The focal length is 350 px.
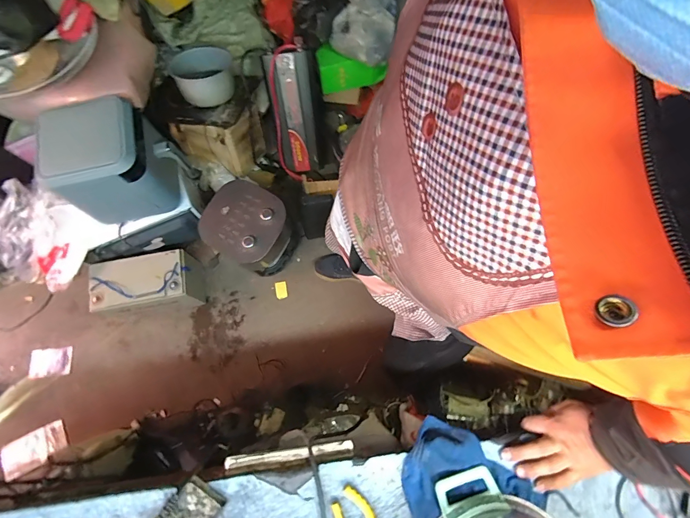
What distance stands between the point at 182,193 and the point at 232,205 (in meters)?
0.202

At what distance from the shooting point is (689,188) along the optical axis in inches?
4.44

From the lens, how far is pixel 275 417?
4.253ft

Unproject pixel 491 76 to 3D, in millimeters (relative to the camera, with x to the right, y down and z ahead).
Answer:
(73, -91, 176)

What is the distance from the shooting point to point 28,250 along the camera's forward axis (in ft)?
4.134

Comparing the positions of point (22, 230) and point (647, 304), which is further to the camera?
point (22, 230)

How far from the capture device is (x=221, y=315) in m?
1.453

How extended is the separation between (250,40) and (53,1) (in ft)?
2.006

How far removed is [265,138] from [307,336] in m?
0.861

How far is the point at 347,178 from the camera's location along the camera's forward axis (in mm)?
422

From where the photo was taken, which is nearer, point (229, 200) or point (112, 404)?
point (229, 200)

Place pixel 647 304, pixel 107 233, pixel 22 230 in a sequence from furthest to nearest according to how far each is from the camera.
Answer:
pixel 107 233
pixel 22 230
pixel 647 304

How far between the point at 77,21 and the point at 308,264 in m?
1.057

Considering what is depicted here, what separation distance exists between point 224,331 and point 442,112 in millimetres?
1394

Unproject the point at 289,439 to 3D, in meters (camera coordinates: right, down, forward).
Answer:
(-0.166, 0.541, 1.058)

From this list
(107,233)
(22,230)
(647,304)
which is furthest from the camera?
(107,233)

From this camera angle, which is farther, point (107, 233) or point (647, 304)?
point (107, 233)

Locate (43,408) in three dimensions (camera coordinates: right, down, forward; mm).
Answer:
(-1158, 576, 1353)

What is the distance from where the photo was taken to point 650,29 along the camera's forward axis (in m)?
0.077

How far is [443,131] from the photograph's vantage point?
0.696 ft

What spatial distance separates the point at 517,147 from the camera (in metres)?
0.168

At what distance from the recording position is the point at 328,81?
1446 mm

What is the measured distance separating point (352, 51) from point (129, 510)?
1468 millimetres
